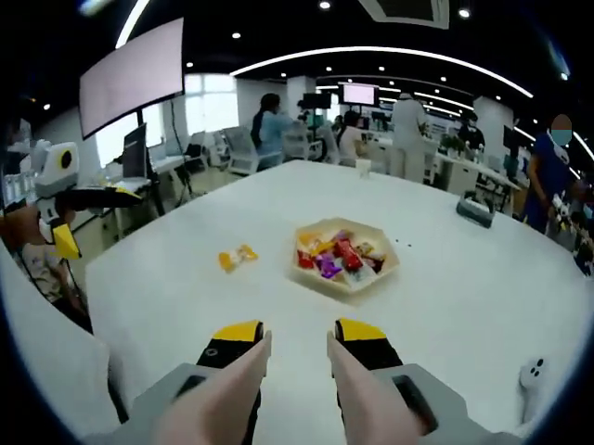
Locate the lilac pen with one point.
No lilac pen in this image
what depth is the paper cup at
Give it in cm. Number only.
80.6
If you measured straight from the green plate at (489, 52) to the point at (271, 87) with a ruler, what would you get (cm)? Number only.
No green plate in this image
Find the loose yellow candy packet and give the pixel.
(237, 258)
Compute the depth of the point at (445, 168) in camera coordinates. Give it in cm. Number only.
211.2
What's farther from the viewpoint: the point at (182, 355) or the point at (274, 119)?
point at (274, 119)
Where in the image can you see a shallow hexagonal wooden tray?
(349, 288)
